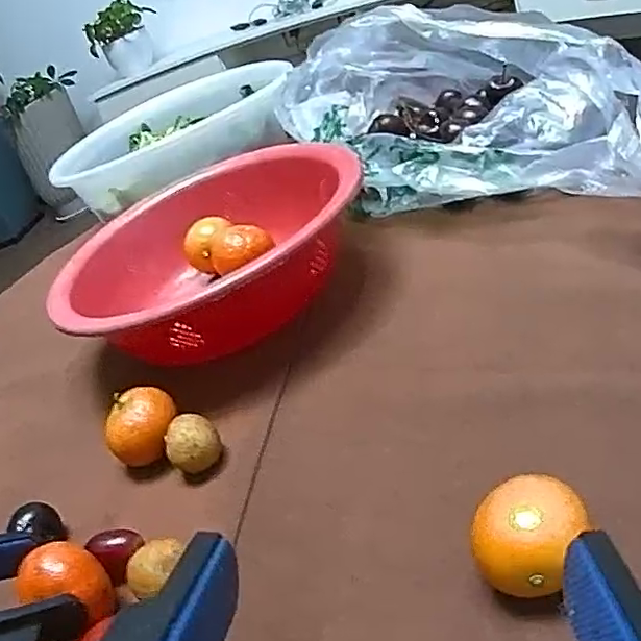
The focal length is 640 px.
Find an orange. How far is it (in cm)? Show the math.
Position in the image: (526, 523)
Endpoints: (499, 591), (552, 476)
Apparent span = sqrt((552 - 499)^2 + (591 - 476)^2) = 127 px
Real span ≈ 3.7 cm
Distance from the camera = focal length * real span / apparent span = 640 * 3.7 / 127 = 18.6 cm
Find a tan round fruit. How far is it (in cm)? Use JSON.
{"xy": [190, 439], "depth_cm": 26.3}
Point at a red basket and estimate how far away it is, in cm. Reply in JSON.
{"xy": [126, 289], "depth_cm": 38.9}
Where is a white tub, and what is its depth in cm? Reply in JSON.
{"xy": [103, 171], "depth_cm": 42.5}
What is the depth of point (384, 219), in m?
0.413
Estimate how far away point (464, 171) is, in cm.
35.0
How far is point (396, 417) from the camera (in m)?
0.268
